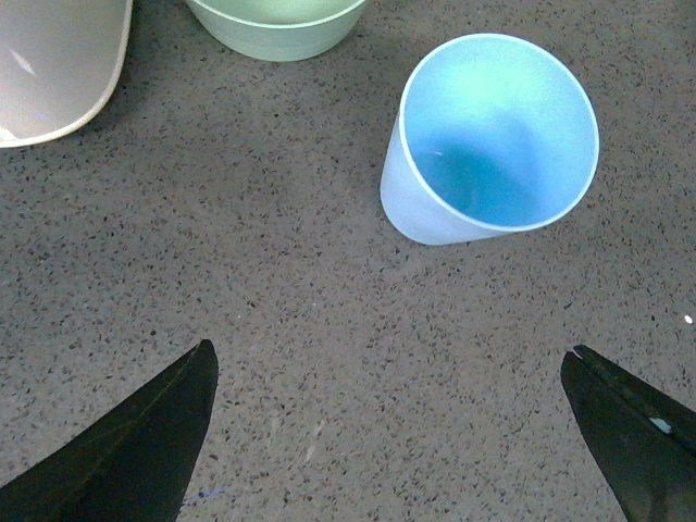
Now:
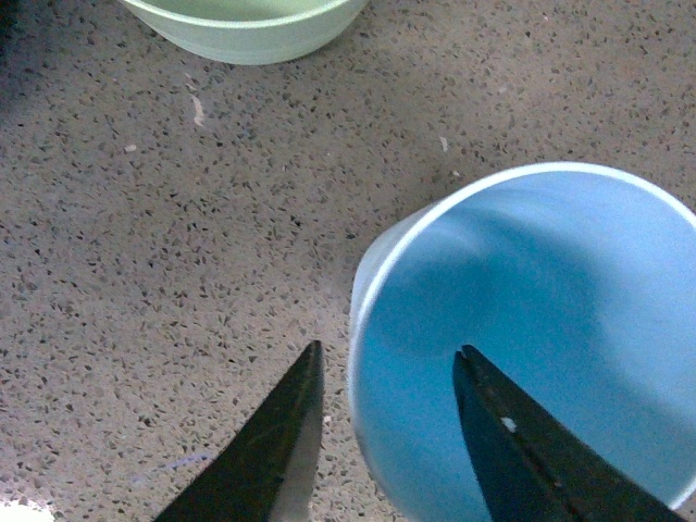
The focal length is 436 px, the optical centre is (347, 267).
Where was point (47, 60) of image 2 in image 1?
[156, 75]
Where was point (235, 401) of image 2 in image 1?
[311, 284]
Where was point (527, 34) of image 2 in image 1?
[469, 23]
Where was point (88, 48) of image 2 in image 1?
[182, 64]
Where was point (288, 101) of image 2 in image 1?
[318, 83]
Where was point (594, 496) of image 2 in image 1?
on the gripper
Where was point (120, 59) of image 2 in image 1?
[203, 68]
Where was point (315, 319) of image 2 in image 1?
[358, 222]
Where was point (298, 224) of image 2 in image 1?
[336, 161]
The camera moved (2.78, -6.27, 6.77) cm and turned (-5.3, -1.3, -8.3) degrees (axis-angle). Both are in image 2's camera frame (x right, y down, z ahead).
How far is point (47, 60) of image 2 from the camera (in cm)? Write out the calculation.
Same point in image 1: (156, 75)
Lens distortion: small
With the camera's turn undone = (156, 75) rotated by (5.3, 1.3, 8.3) degrees = (192, 0)
Parallax in x = 192 - 47 = 145 px
Pixels from centre = 192 - 347 = -155 px
Depth = (focal length × move right - pixels from centre × move ahead) / parallax = (436 × 2.78 - (-155) × 6.77) / 145 = (1212.08 - (-1049.35)) / 145 = 2261.43 / 145 = 15.6 cm
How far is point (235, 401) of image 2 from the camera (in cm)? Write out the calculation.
Same point in image 1: (311, 284)
Lens distortion: small
With the camera's turn undone = (311, 284) rotated by (5.3, 1.3, 8.3) degrees = (322, 239)
Parallax in y = 239 - 401 = -162 px
Pixels from centre = 239 - 267 = -28 px
Depth = (focal length × move down - pixels from centre × move ahead) / parallax = (436 × (-6.27) - (-28) × 6.77) / (-162) = (-2733.72 - (-189.56)) / (-162) = -2544.16 / (-162) = 15.7 cm
